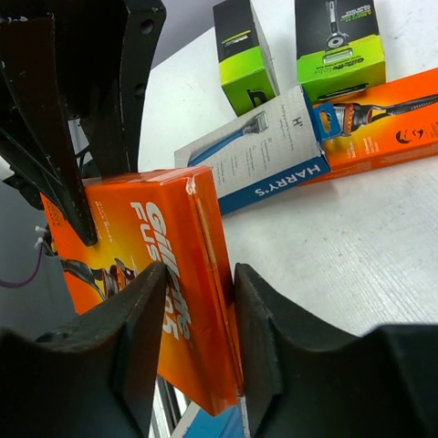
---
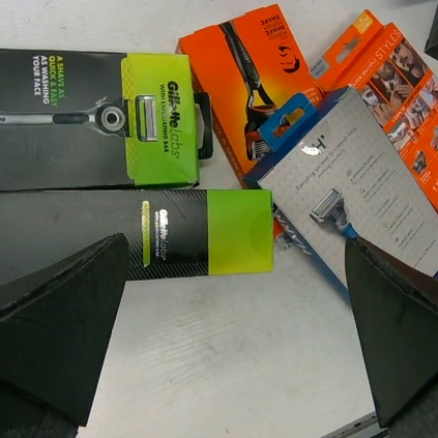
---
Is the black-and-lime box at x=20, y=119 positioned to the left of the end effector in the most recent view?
Yep.
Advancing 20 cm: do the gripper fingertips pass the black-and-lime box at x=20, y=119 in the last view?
Yep.
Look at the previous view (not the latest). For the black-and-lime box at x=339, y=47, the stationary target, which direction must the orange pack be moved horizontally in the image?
left
